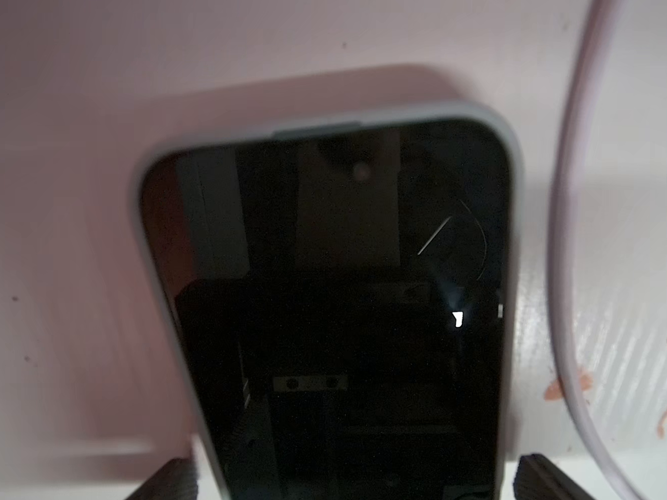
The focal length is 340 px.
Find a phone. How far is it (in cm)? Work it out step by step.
Position in the image: (354, 453)
Edges: (181, 343), (510, 343)
Apparent size = 510 - 181 = 329 px
True size ≈ 7.7 cm
Depth = focal length * true size / apparent size = 340 * 7.7 / 329 = 8.0 cm
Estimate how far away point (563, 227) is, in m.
0.078
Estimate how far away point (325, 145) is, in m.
0.065
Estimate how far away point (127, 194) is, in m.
0.070
